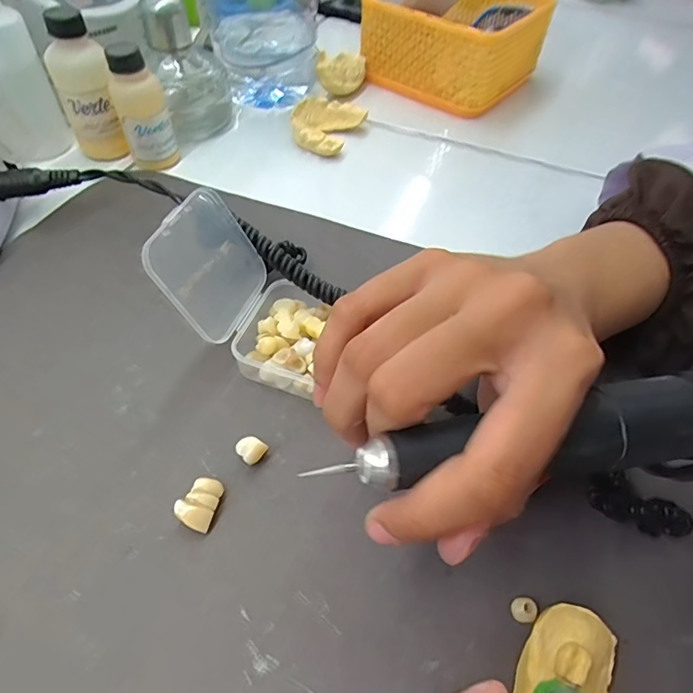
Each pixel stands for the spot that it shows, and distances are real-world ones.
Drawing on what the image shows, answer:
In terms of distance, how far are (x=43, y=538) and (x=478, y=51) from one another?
0.411m

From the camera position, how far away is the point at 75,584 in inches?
6.68

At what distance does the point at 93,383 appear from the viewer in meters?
0.223

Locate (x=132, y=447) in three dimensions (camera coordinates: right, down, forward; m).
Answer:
(-0.091, 0.043, 0.204)

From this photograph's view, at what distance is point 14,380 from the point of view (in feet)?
0.719

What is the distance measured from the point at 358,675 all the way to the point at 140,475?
0.363ft

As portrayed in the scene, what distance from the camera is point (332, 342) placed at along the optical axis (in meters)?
0.162

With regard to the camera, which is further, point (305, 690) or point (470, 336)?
point (305, 690)

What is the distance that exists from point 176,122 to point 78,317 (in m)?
0.190

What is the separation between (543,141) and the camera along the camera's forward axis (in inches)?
43.84

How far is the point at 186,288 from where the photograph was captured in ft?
0.680

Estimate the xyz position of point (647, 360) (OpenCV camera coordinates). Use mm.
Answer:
(141, 7, 225)

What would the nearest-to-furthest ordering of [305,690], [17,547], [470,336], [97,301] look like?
[470,336] → [305,690] → [17,547] → [97,301]

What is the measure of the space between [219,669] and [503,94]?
1.517 ft

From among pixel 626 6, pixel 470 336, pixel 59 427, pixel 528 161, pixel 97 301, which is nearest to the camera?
pixel 470 336

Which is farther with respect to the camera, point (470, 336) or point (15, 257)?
point (15, 257)

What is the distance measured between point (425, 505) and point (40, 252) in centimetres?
26.6

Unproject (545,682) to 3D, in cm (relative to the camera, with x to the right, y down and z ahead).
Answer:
(6.1, 10.2, 14.6)

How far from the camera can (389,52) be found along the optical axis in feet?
1.354

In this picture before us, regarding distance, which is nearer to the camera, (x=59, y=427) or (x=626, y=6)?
(x=59, y=427)

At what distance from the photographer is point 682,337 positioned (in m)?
0.212

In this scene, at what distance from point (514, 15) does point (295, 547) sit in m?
0.498

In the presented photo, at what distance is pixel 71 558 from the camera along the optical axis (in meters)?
0.174
